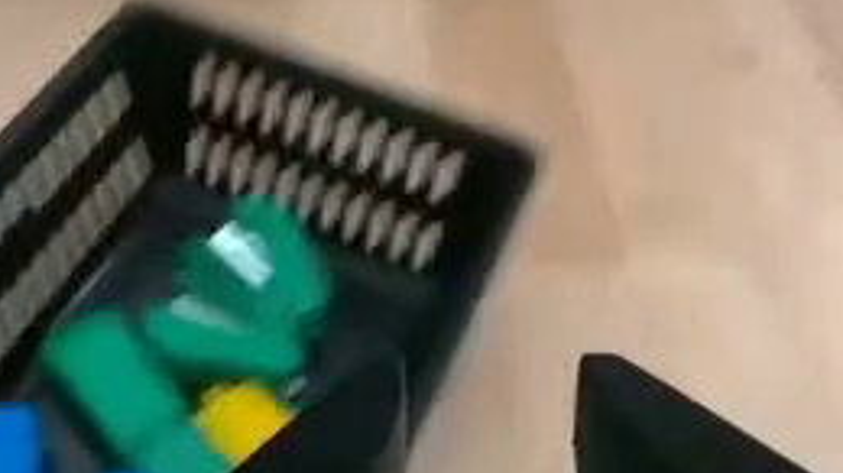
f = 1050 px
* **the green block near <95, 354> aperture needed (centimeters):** 1.9
